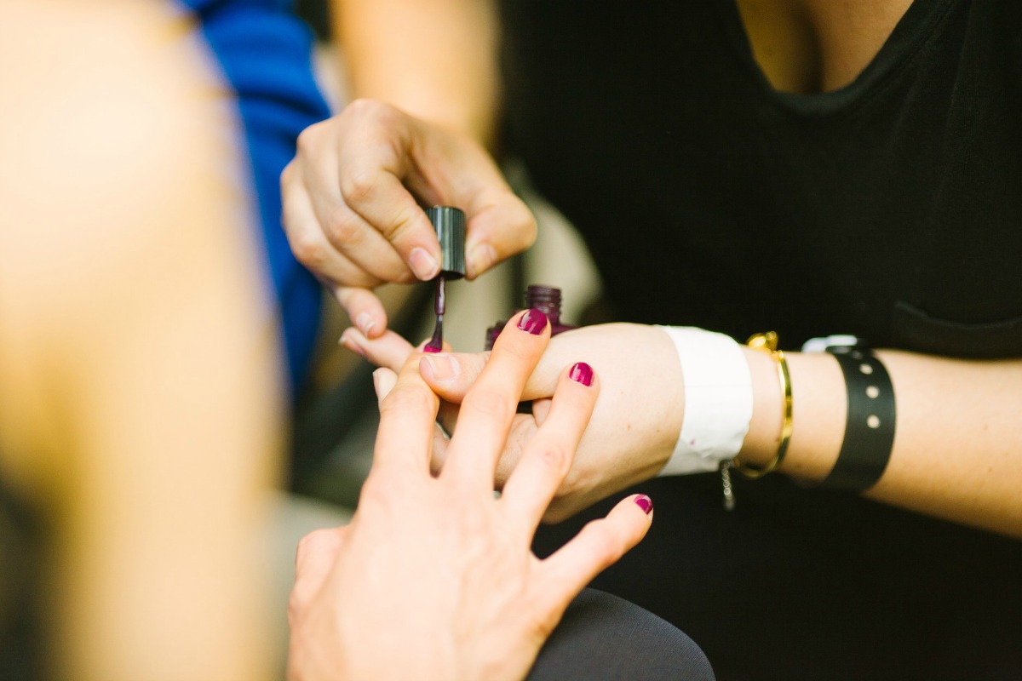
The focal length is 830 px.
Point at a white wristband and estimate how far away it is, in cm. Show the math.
Location: (709, 400)
Endpoints: (707, 470), (712, 332)
Apparent size = sqrt((712 - 707)**2 + (470 - 332)**2) = 138 px
Physical size ~ 5.6 cm
Depth = focal length * physical size / apparent size = 830 * 5.6 / 138 = 33.7 cm
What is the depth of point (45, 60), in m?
0.34
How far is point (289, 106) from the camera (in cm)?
39.7
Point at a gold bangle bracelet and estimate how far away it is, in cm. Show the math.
Location: (786, 391)
Endpoints: (766, 474), (776, 334)
Apparent size = sqrt((776 - 766)**2 + (474 - 334)**2) = 140 px
Physical size ~ 6.2 cm
Depth = focal length * physical size / apparent size = 830 * 6.2 / 140 = 36.8 cm
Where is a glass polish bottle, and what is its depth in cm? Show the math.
Location: (540, 303)
Endpoints: (485, 338), (561, 298)
Apparent size = sqrt((561 - 485)**2 + (338 - 298)**2) = 86 px
Physical size ~ 3.5 cm
Depth = focal length * physical size / apparent size = 830 * 3.5 / 86 = 33.8 cm
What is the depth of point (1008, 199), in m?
0.31
